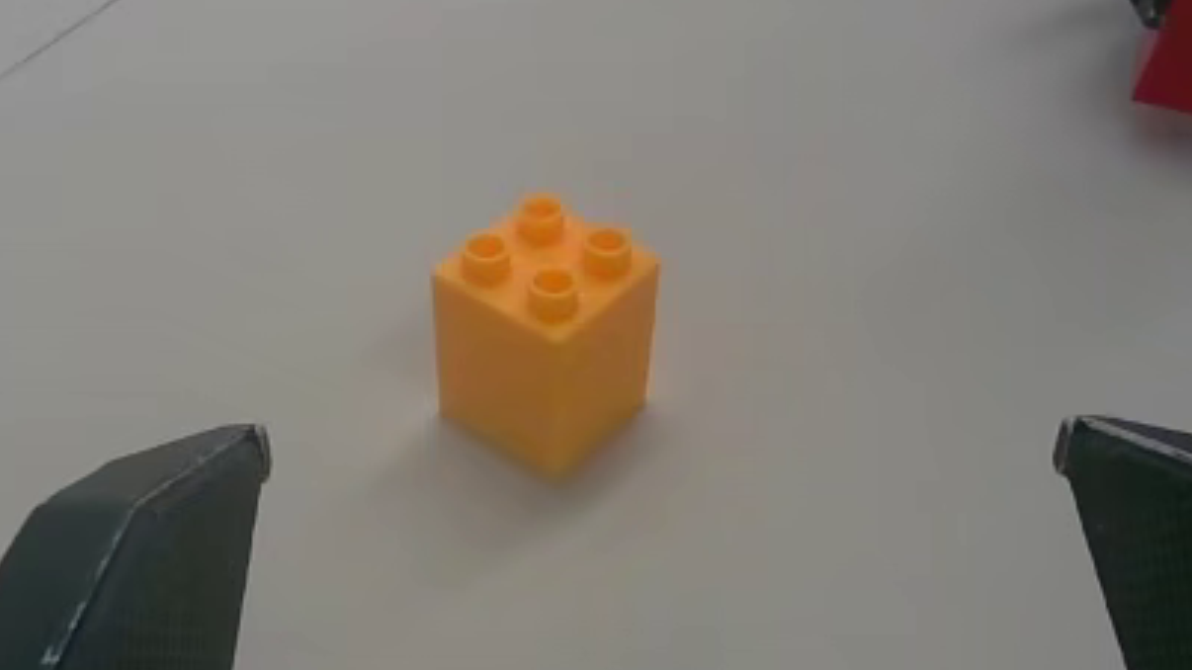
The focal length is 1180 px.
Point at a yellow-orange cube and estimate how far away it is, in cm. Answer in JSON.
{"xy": [547, 294], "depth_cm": 20.0}
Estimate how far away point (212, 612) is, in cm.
8.5
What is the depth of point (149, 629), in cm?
7.2
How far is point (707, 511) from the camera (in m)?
0.214
